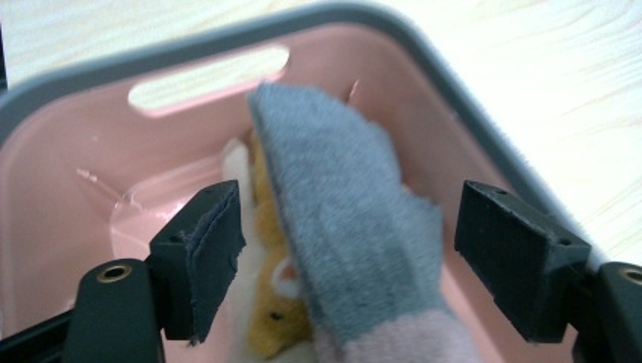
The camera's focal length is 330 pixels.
What's the distance from my viewpoint to the spot at pixel (182, 35), in inches? Depth: 10.6 inches.
What's the distance from my viewpoint to the spot at pixel (18, 40), in inches? Depth: 10.2 inches.
What's the distance from my viewpoint to the spot at pixel (214, 50), in inches? Depth: 5.6 inches.
